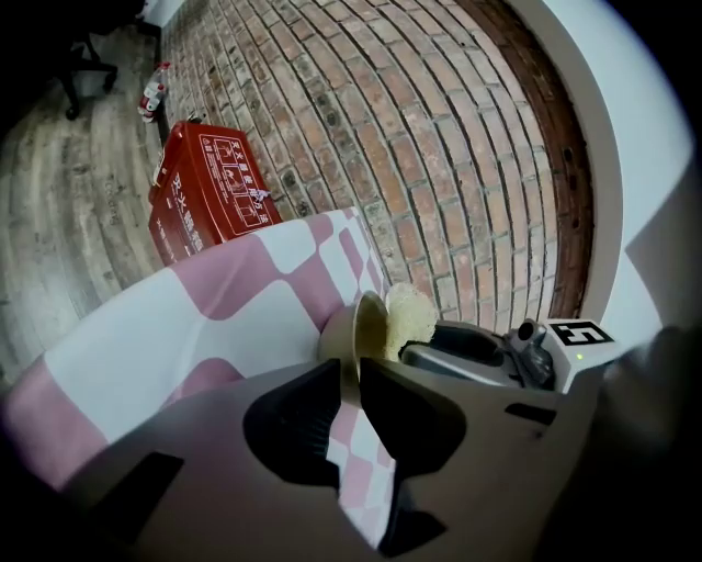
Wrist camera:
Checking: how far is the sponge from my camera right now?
Approximately 0.124 m
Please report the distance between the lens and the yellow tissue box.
Not visible
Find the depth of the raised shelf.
Not in this picture
